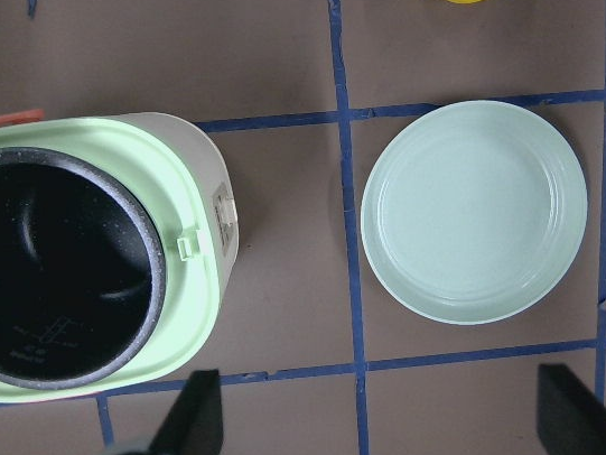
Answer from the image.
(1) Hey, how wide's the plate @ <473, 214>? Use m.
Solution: 0.201 m
